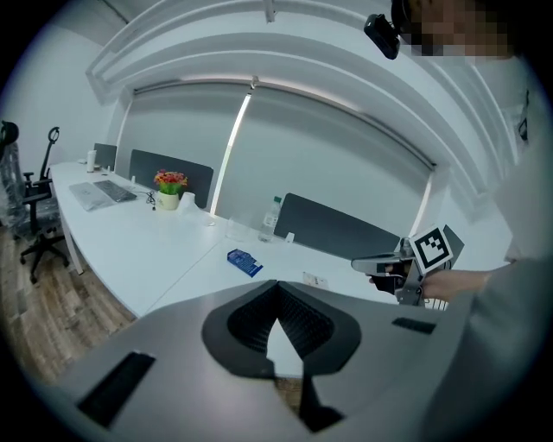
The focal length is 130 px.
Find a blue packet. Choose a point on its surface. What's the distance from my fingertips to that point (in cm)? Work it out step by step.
Where the fingertips would meet: pixel (285, 279), depth: about 11.0 cm
Blue packet: pixel (244, 262), depth: about 40.9 cm
Ahead = object depth - fingertip depth = 40.9 - 11.0 = 29.9 cm
Right of the fingertips: about -11.3 cm
Down from the fingertips: about 8.7 cm
Distance = sqrt(ahead^2 + right^2 + down^2) = sqrt(29.9^2 + (-11.3)^2 + 8.7^2) = 33.1 cm
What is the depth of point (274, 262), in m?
0.48
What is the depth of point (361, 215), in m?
0.91
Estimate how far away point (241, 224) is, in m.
0.61
